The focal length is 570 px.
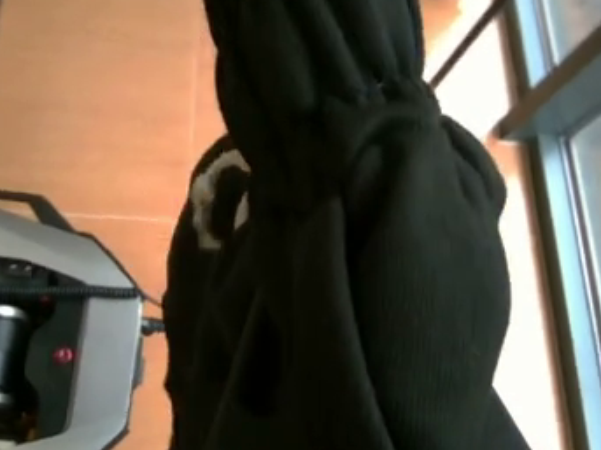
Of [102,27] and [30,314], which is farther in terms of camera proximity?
[102,27]

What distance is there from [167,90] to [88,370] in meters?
0.783

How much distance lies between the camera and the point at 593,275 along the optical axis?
147.8 cm

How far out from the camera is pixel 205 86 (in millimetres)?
1509

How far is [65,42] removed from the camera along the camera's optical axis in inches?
57.69

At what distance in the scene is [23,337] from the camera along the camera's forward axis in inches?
39.18

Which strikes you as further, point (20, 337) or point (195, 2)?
point (195, 2)

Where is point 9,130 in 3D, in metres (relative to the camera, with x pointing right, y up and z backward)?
(-0.692, 0.224, -1.344)

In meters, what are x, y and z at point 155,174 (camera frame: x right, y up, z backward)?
(-0.358, 0.123, -1.395)

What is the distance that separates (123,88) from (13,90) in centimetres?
26.0

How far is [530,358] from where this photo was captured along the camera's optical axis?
141.5 cm

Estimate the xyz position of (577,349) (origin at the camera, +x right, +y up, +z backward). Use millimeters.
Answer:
(694, -313, -1401)

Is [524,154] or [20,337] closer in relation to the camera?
[20,337]

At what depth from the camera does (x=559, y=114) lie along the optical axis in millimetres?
1594

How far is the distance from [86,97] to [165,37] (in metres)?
0.275

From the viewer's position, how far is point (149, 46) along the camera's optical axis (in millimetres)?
1520

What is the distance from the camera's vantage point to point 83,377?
987 mm

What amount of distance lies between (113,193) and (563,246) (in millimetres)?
1161

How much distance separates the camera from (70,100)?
141.3cm

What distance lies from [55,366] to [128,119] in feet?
2.238

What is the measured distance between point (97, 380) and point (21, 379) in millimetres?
133
